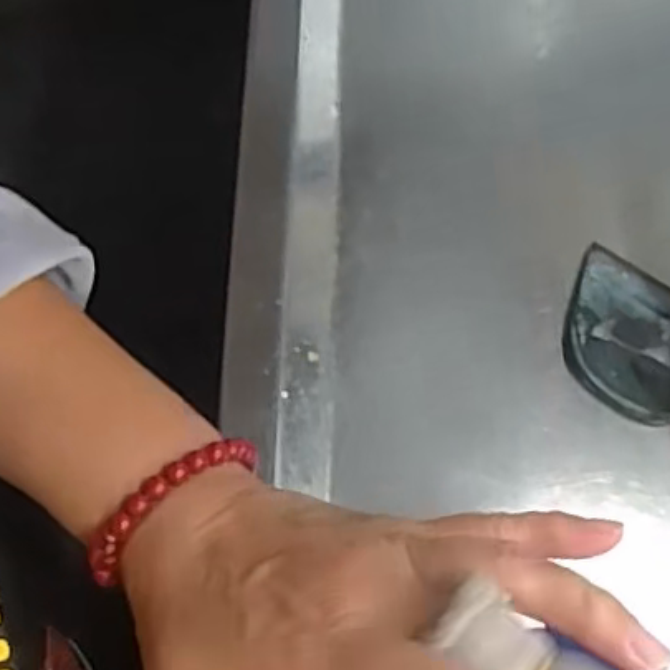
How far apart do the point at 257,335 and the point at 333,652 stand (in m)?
0.168

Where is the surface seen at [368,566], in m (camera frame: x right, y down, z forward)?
(0.009, 0.064, 0.258)

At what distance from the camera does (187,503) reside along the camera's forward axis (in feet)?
0.962

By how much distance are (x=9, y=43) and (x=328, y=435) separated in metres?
0.972

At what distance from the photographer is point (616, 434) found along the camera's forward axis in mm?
376

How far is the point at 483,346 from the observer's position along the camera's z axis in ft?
1.277

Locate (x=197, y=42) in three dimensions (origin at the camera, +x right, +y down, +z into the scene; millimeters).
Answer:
(-167, -356, 1150)

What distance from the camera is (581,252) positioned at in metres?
0.406

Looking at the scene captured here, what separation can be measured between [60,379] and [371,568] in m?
0.130

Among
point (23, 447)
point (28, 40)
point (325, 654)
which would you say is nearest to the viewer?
point (325, 654)

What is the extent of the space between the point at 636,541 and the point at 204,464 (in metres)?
0.174

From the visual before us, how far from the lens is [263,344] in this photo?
37.8 centimetres

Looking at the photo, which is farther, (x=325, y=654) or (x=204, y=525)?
(x=204, y=525)

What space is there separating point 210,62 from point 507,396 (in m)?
0.862

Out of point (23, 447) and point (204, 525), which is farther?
point (23, 447)

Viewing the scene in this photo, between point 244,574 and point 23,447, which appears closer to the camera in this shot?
point 244,574

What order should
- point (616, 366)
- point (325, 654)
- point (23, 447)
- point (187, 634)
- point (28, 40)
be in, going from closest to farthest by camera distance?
1. point (325, 654)
2. point (187, 634)
3. point (23, 447)
4. point (616, 366)
5. point (28, 40)

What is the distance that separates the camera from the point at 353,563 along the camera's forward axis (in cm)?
25.7

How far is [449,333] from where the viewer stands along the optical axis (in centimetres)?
39.2

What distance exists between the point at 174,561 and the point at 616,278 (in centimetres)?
22.5

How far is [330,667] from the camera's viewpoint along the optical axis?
9.14 inches

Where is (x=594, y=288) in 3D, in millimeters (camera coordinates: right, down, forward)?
(110, -19, 396)

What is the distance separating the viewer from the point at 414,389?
383mm
